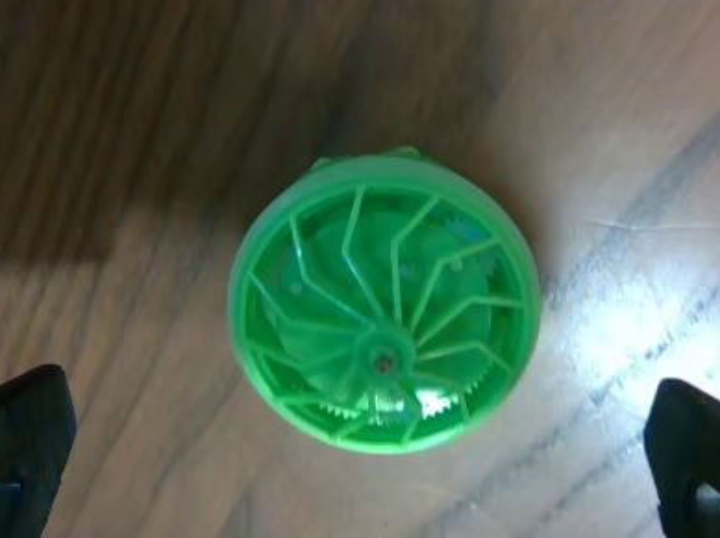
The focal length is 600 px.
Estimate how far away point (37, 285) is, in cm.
12.5
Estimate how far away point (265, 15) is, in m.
0.109
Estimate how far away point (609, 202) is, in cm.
11.5
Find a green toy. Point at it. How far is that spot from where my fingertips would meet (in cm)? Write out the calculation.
Where the fingertips would meet: pixel (354, 423), depth: about 9.5 cm
Green toy: pixel (384, 285), depth: about 9.4 cm
Ahead = object depth - fingertip depth = 9.4 - 9.5 = -0.1 cm
Right of the fingertips: about 0.5 cm
Down from the fingertips: about -2.2 cm
Total distance = sqrt(ahead^2 + right^2 + down^2) = sqrt((-0.1)^2 + 0.5^2 + (-2.2)^2) = 2.3 cm
